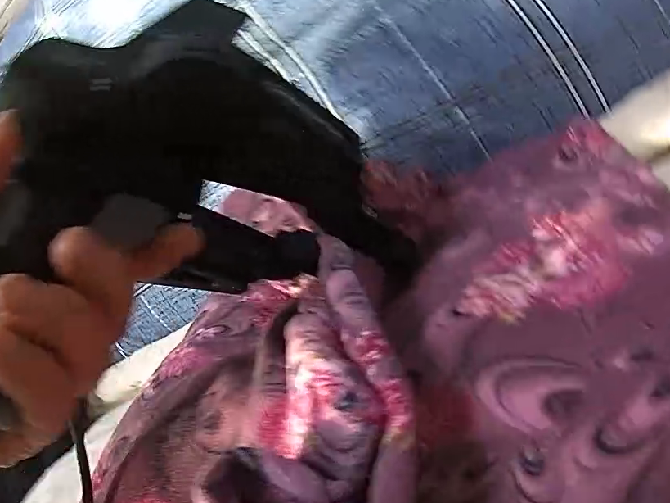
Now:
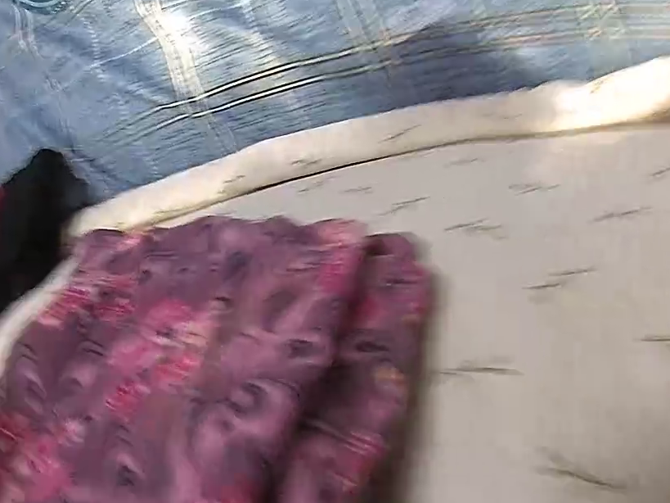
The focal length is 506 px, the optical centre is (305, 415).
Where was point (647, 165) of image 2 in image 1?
out of view
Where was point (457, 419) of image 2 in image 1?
out of view
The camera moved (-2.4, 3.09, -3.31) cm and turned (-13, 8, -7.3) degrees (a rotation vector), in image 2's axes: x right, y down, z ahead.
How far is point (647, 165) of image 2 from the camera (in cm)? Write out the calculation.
Match in image 1: out of view, so can't triangulate
Depth ≈ 17.1 cm
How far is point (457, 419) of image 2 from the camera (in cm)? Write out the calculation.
Match in image 1: out of view, so can't triangulate
Depth ≈ 14.4 cm
